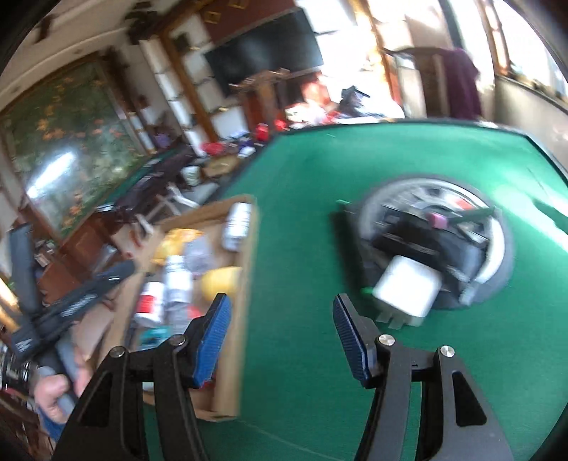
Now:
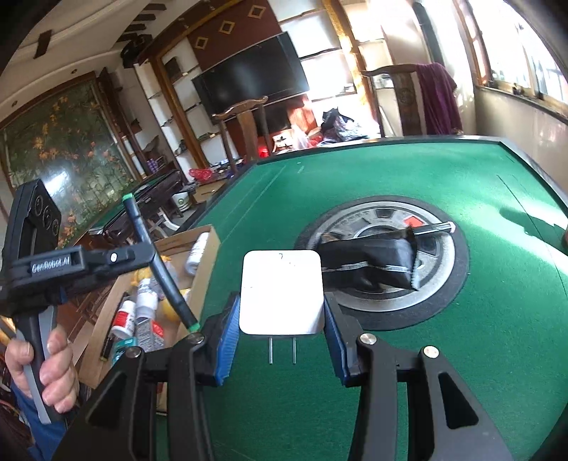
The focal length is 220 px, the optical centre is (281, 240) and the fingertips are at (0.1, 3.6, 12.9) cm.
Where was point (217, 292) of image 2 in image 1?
[266, 269]
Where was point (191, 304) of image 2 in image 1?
[239, 283]
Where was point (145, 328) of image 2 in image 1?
[181, 314]
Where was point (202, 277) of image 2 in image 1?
[249, 252]
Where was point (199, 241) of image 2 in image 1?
[232, 213]
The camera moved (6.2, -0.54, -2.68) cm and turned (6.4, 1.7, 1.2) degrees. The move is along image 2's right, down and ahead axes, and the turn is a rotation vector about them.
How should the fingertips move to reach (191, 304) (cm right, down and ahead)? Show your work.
Same point in image 1: (239, 283)
Lens distortion: too large to triangulate
Estimated depth ≈ 24.8 cm
Right of the camera ≈ -11.2 cm
Down from the camera ≈ 7.9 cm
Offset = (right, down, depth) - fingertips = (-11.2, 7.9, 24.8) - (0.1, 3.6, 12.9) = (-11.3, 4.3, 11.9) cm
Would the fingertips close on that exact spot? no
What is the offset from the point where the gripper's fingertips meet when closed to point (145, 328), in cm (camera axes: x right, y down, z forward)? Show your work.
Same point in image 1: (181, 314)
Lens distortion: too large to triangulate
Estimated depth ≈ 22.3 cm
Right of the camera ≈ -17.3 cm
Down from the camera ≈ 11.2 cm
Offset = (right, down, depth) - fingertips = (-17.3, 11.2, 22.3) - (0.1, 3.6, 12.9) = (-17.4, 7.6, 9.4) cm
Would the fingertips close on that exact spot? no
